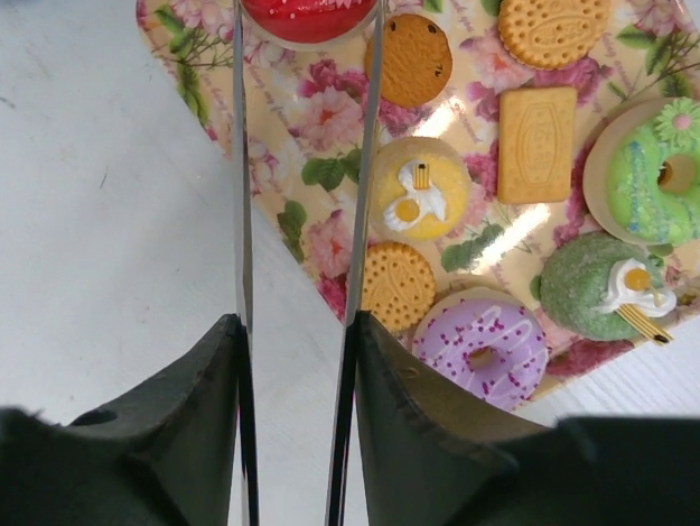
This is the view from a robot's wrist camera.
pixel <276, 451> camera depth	30.8 centimetres.
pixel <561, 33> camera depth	23.4 centimetres.
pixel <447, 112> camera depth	25.2 centimetres.
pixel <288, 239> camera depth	25.8 centimetres.
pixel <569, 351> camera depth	28.5 centimetres.
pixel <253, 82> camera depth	24.9 centimetres.
